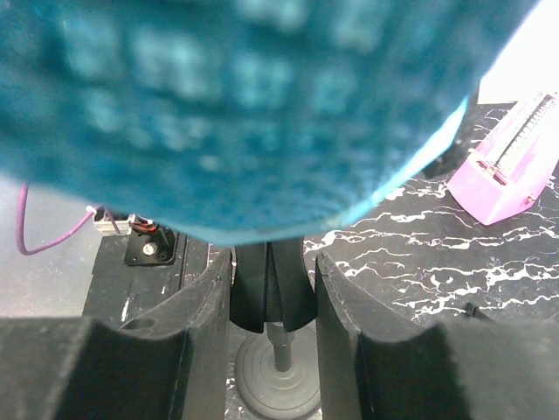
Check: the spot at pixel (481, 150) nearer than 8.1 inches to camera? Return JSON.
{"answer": false}
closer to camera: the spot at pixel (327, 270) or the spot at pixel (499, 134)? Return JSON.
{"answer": "spot at pixel (327, 270)"}
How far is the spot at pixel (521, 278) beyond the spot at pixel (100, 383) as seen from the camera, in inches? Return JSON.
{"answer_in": 16.4}
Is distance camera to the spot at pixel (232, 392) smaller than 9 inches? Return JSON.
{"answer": false}
